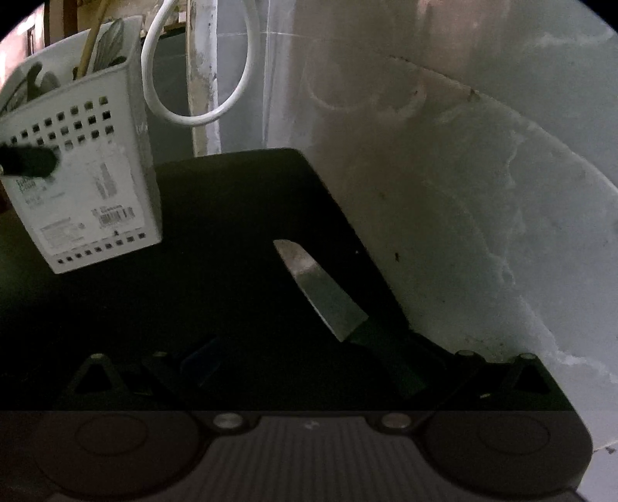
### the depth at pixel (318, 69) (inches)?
around 11.4 in

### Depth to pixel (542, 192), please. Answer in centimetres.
around 10.2 cm

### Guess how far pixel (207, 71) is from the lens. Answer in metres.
around 0.432 m

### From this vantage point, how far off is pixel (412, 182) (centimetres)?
around 19.3 cm

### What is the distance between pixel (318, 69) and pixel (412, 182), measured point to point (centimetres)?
around 21.4 cm

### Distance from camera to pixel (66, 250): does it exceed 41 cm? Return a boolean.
false

